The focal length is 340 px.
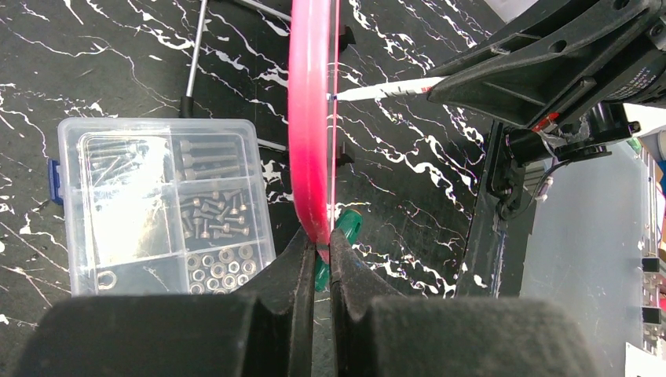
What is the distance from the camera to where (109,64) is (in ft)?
0.909

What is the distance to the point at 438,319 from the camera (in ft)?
0.105

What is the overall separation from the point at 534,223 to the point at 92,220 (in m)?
0.578

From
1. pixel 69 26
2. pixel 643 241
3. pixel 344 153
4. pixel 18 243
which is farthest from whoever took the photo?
pixel 643 241

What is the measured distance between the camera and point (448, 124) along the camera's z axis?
0.476 meters

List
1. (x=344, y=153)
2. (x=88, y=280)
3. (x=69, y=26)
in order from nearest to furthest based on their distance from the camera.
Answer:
(x=88, y=280) < (x=69, y=26) < (x=344, y=153)

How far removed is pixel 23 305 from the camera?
22.3 cm

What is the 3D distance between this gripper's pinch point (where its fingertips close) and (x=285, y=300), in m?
0.080

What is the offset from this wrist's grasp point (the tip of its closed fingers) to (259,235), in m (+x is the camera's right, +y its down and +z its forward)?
(-0.051, 0.016, 0.119)

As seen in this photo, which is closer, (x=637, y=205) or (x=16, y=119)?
(x=16, y=119)

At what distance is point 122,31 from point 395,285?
1.178 ft

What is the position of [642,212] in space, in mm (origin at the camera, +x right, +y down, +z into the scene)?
(716, 47, 761)

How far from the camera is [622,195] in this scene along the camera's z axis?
0.725 m

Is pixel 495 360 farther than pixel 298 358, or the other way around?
pixel 298 358

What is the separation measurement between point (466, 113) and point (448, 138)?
0.065 metres

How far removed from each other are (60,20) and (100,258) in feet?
0.652

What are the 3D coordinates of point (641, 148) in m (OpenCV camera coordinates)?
(0.786, -0.108, 0.837)

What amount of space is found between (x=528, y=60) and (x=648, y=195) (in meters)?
0.871

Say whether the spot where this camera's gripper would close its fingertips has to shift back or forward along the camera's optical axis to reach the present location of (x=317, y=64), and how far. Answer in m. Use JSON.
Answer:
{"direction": "back", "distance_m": 0.067}

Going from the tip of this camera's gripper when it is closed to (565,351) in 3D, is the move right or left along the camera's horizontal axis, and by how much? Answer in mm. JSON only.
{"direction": "right", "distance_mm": 24}

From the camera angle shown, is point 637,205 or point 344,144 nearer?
point 344,144

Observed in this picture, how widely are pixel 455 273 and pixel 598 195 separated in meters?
0.460

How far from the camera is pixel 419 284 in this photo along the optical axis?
39.4 cm

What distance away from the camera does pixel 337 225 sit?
0.338m

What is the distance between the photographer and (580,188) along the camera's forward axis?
63.5 cm

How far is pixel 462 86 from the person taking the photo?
0.237 m

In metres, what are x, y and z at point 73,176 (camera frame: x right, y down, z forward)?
(-0.159, -0.010, 0.210)
